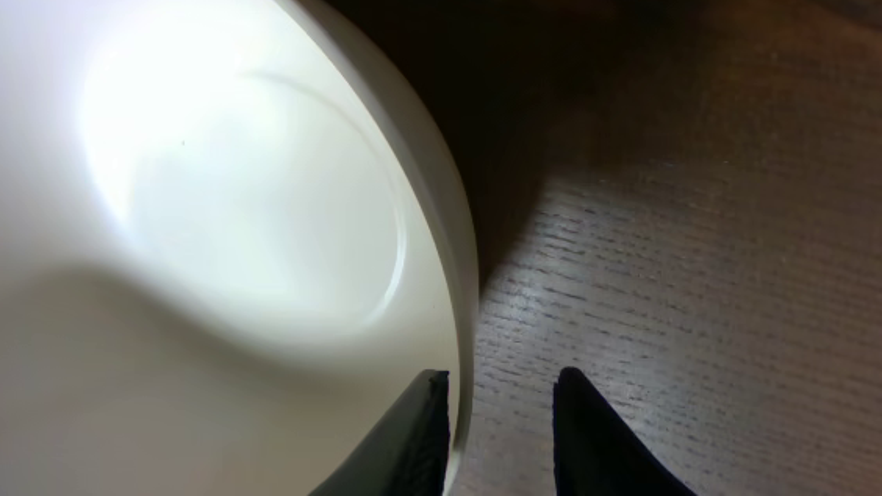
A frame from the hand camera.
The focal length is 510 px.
the white bowl at <219, 215> distance along gripper axis ... 3.2 in
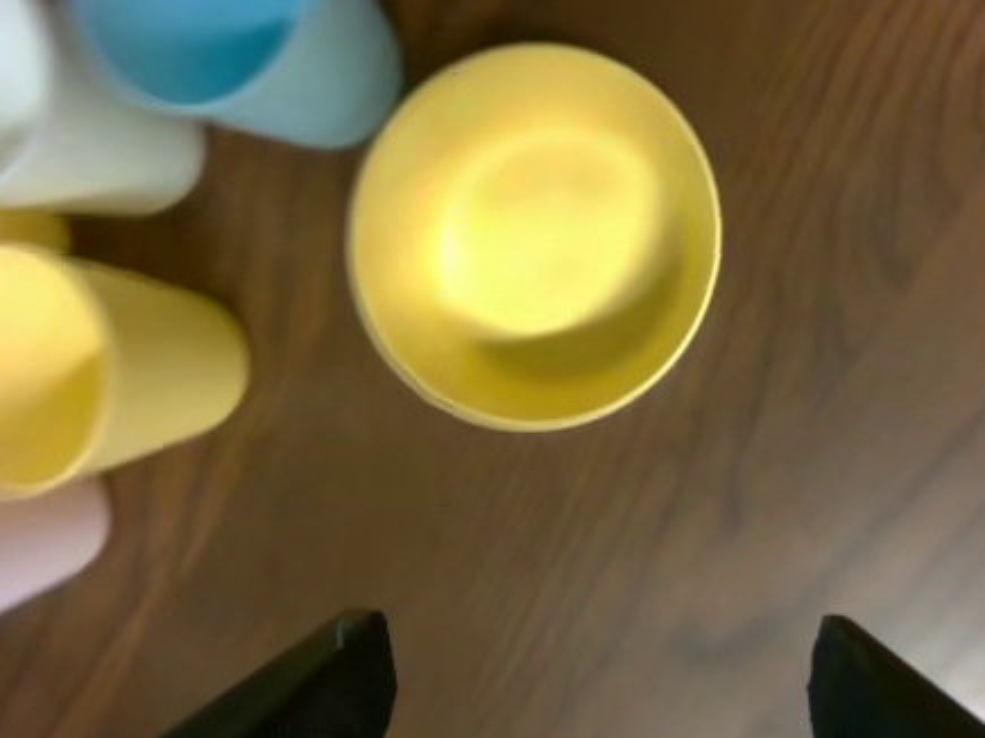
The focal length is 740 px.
the yellow bowl at <533, 234> distance along gripper axis ... 7.9 in
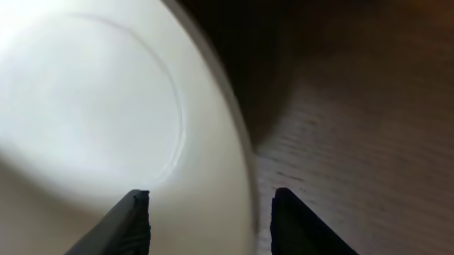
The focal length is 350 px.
the white bowl at <49, 105> distance along gripper axis ... 3.1 in
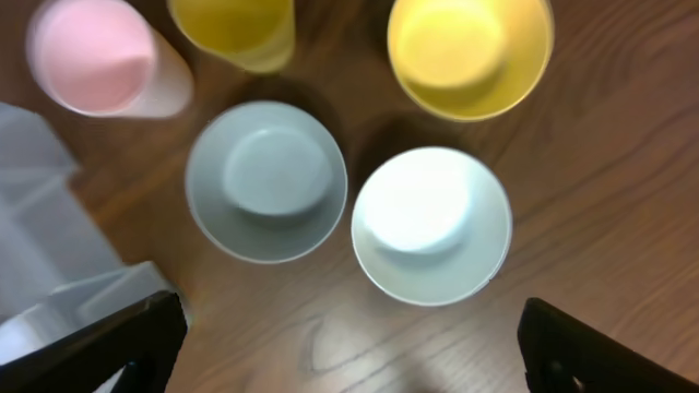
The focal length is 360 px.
the yellow bowl at <470, 55> distance along gripper axis ... 9.8 in
